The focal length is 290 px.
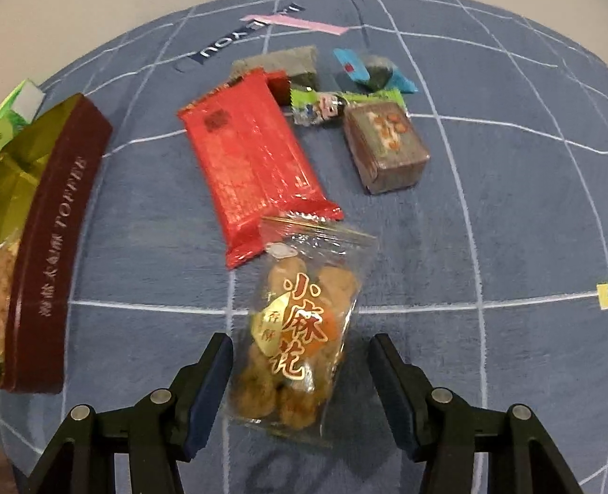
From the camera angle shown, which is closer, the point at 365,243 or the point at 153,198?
the point at 365,243

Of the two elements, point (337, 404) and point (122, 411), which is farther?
point (337, 404)

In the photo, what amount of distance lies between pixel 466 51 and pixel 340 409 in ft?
1.015

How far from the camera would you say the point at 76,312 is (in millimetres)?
147

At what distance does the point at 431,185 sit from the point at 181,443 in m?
0.164

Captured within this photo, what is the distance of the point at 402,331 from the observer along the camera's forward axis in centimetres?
12.4

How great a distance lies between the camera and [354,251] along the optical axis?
0.134 meters

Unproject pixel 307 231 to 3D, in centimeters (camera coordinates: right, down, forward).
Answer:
(0.2, -0.7, 13.4)

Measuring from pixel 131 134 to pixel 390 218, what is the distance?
0.210m

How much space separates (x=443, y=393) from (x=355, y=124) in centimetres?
13.3

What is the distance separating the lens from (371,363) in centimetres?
10.8

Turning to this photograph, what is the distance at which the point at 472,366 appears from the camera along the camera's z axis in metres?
0.114

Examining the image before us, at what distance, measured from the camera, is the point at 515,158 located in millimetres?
153

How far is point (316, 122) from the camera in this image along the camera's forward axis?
16.1cm

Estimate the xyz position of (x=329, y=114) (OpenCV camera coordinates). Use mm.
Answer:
(15, -79, 160)

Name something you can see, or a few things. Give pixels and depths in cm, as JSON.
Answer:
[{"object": "red packet", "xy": [255, 165], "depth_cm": 14.4}, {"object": "grey packet", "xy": [277, 62], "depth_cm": 16.7}, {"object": "brown box", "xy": [384, 146], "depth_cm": 13.6}, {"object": "green sweet", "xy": [340, 104], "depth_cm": 15.8}, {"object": "blue sweet", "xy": [371, 69], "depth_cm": 16.0}, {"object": "dark red wall", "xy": [61, 237], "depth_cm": 14.9}]

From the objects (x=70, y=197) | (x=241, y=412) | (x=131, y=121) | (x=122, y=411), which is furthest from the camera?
(x=131, y=121)

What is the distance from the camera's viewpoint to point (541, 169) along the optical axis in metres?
0.148
